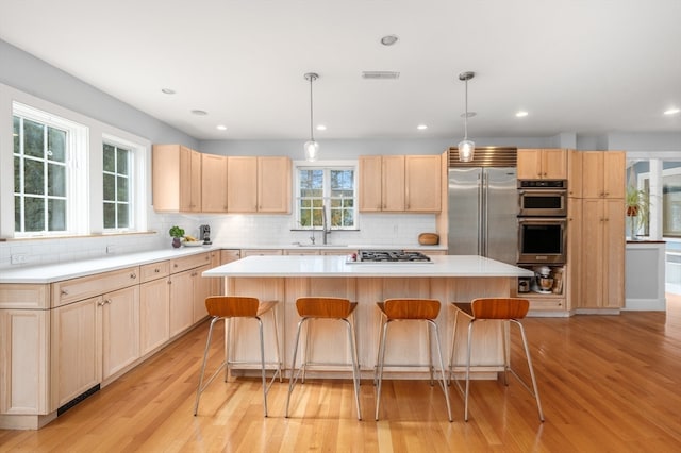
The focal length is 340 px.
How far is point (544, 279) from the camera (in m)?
4.660
